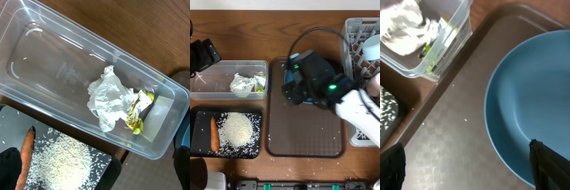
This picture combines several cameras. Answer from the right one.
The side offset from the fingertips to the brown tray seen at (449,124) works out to 2.3 centimeters to the left.
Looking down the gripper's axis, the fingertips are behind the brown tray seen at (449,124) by 15.8 centimeters.
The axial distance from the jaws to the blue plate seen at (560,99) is 15.4 centimeters.
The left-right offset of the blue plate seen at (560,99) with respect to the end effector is 14.1 centimeters to the right.
